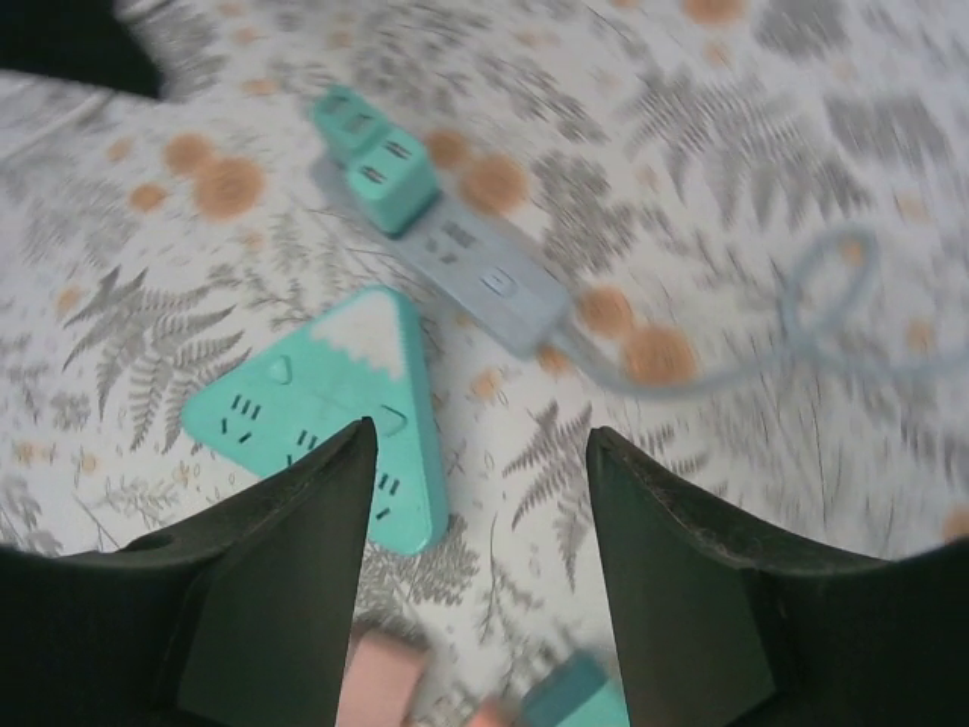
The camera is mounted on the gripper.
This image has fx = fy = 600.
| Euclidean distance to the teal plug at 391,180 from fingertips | 186 mm |
